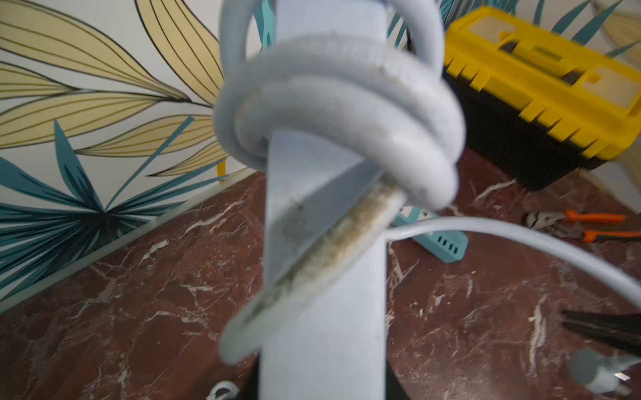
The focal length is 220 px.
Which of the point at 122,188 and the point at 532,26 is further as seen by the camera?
the point at 532,26

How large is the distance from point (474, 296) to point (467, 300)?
0.01 m

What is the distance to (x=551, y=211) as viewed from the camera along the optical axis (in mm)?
463

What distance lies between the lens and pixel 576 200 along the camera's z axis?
0.47 m

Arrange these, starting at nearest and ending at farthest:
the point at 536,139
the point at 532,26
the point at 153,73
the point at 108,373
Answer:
the point at 153,73 < the point at 108,373 < the point at 536,139 < the point at 532,26

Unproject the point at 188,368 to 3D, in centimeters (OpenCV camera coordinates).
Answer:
(-19.6, 23.6, 33.3)

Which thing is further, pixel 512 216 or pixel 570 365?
pixel 512 216

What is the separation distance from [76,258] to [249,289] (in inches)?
13.00

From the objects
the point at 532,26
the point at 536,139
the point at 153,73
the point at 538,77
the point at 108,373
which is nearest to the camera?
the point at 153,73

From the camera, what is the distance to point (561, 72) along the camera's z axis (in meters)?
0.39

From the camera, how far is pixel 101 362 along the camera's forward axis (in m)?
0.34

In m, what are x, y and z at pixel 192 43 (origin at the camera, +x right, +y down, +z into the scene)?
(-0.175, -0.200, 0.307)

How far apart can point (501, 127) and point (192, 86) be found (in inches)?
22.60

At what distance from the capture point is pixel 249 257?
0.41 meters

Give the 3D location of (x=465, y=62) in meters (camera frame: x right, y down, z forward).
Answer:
(0.284, -0.250, 0.437)

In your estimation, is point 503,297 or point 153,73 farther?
point 503,297

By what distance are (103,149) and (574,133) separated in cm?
73.7

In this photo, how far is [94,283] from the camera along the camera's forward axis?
38.7 cm

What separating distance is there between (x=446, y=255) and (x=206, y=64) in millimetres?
483

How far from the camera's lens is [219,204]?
0.46 metres

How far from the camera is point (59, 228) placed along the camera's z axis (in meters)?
0.36

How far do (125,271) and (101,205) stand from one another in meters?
0.11

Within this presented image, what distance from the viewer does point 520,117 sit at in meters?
0.41
